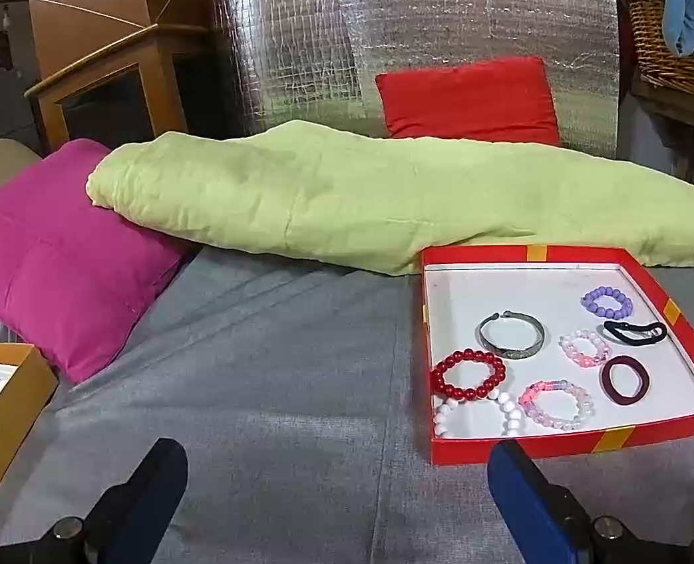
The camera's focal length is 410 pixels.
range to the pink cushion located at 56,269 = 16.4 inches
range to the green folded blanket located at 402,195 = 18.1 inches
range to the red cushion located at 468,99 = 33.5 inches
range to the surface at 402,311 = 16.6 inches
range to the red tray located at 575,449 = 9.4 inches
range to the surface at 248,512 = 9.5 inches
